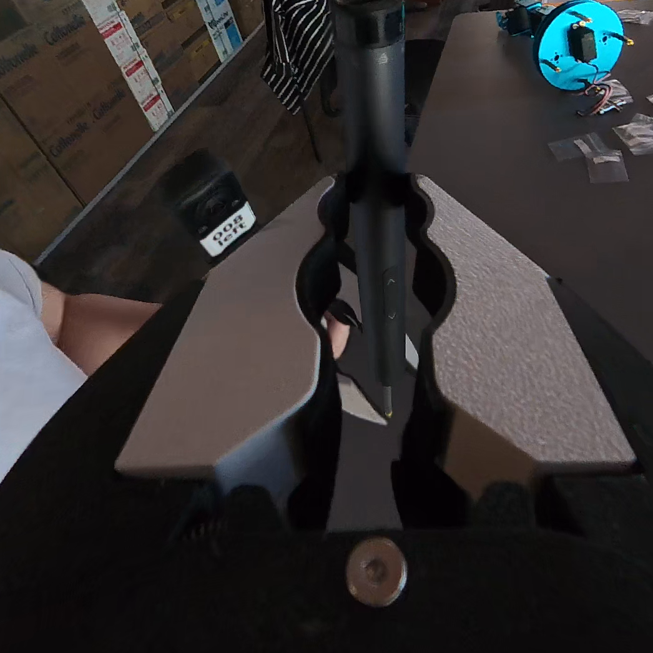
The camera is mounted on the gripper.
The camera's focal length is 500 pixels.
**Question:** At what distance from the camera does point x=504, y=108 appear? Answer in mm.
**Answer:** approx. 664 millimetres

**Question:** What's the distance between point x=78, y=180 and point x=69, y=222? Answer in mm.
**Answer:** approx. 226 millimetres

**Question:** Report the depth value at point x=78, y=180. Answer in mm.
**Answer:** approx. 2704 millimetres

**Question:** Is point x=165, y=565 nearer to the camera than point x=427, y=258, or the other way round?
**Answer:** point x=165, y=565

